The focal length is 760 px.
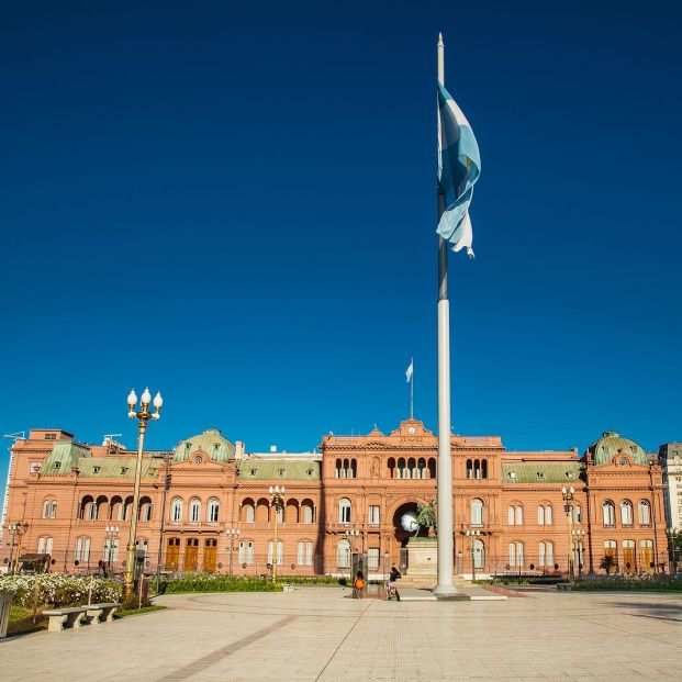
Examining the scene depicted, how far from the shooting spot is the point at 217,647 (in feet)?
65.7

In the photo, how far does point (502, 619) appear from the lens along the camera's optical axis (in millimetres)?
26797

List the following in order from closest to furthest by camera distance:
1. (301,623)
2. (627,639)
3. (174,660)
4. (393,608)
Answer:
(174,660) < (627,639) < (301,623) < (393,608)

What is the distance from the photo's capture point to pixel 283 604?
37.4m

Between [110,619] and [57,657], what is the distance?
9750mm

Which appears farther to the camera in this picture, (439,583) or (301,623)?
(439,583)

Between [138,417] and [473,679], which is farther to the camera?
[138,417]

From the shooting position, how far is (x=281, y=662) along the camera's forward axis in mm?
17188

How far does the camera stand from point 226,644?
2072 centimetres

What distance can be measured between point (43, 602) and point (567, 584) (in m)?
37.9

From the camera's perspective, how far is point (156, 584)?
46.0 m

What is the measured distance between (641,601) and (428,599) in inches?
458

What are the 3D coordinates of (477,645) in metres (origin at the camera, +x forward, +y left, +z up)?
(19.70, -3.54, -7.90)

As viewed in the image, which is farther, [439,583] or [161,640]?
[439,583]

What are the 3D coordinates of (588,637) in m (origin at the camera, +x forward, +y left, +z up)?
(21.17, -6.90, -8.28)

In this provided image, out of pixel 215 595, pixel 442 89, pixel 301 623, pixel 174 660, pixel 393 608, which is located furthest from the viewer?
pixel 215 595

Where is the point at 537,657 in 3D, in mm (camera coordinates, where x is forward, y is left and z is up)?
(17469, -4527, -7284)

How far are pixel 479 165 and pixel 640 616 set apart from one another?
20984mm

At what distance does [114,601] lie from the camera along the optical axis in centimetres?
2991

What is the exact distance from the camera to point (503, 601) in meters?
35.6

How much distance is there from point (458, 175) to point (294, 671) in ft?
89.9

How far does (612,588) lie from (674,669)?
40.1 meters

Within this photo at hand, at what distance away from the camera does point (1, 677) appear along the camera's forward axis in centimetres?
1518
